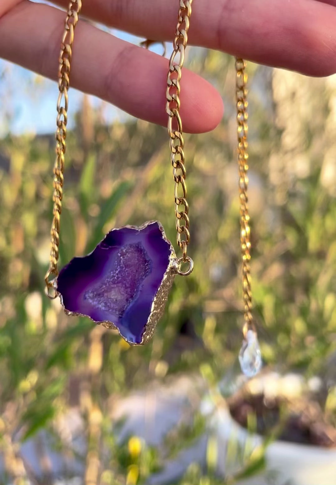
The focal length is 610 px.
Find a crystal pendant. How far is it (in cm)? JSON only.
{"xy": [121, 280], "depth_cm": 12.3}
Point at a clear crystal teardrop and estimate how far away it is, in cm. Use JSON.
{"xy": [250, 355], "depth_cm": 13.7}
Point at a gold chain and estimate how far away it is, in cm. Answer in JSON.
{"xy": [243, 190], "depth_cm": 13.1}
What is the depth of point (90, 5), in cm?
13.7
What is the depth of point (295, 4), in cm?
11.5
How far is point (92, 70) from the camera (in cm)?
13.0
